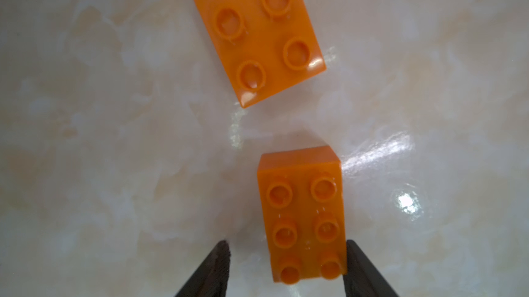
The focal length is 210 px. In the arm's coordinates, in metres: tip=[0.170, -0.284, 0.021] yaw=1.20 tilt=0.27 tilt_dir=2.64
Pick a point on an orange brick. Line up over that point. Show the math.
Orange brick: pixel (304, 215)
Going straight down, the gripper lands at: (288, 249)
Gap right in the image: about 0.005 m
Gap up in the image: about 0.026 m
Image right, in the arm's axes = (cos(yaw), sin(yaw)) = (cos(1.20), sin(1.20)) = (0.362, 0.932)
Image up, in the arm's axes = (-sin(yaw), cos(yaw)) = (-0.932, 0.362)
Move = gap right * image right + gap up * image up = 0.005 * (0.362, 0.932) + 0.026 * (-0.932, 0.362) = (-0.022, 0.014) m
Target = tip + move = (0.170, -0.284) + (-0.022, 0.014) = (0.148, -0.270) m
Distance to move = sqrt((-0.022)^2 + 0.014^2) = 0.026 m
Already lined up (within 0.02 m)? 0.026 >= 0.02, so no
